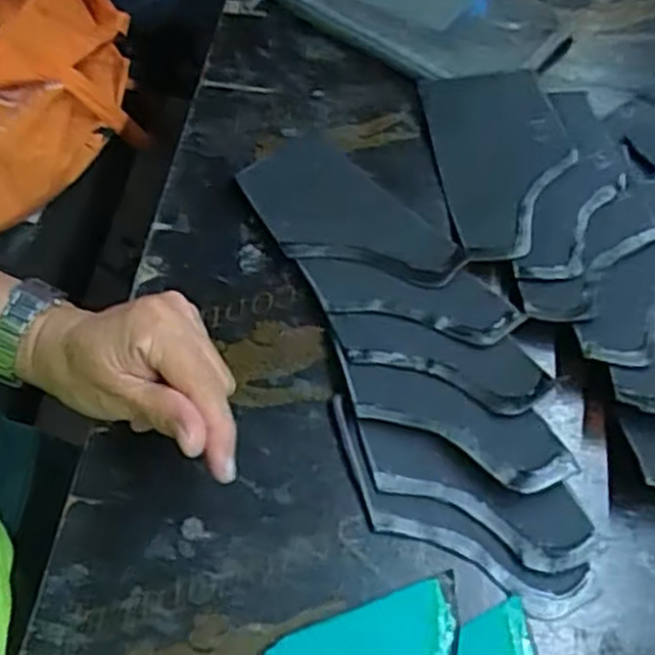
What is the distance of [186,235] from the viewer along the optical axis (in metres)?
0.507

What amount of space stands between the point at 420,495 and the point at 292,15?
1.309ft

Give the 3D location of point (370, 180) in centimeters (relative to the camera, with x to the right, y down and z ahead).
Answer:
(2.8, -9.7, 54.2)

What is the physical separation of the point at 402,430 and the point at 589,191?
20.7 centimetres

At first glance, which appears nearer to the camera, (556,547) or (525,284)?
(556,547)

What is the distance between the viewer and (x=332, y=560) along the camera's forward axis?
40.6cm

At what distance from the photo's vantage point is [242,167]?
541mm

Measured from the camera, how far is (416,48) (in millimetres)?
598

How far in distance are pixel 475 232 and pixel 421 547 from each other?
0.199 m

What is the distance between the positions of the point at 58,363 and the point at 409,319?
196mm

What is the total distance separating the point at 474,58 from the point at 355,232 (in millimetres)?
176

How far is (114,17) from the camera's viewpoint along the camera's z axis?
2.911 ft

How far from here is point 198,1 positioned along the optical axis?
0.890m

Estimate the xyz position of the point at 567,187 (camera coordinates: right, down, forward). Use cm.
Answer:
(14.8, -8.7, 52.4)

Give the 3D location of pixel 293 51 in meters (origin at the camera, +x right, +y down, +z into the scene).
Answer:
(-0.026, -0.211, 0.620)

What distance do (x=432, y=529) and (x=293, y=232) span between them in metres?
0.198

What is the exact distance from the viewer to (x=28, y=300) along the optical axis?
0.422 m

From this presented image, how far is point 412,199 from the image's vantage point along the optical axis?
532mm

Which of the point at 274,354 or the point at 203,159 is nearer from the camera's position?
the point at 274,354

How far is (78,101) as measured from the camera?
795mm

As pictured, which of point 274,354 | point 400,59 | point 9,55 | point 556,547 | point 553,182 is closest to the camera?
point 556,547

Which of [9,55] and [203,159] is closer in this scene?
[203,159]

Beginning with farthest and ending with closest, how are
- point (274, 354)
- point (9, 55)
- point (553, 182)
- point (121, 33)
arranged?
point (121, 33), point (9, 55), point (553, 182), point (274, 354)
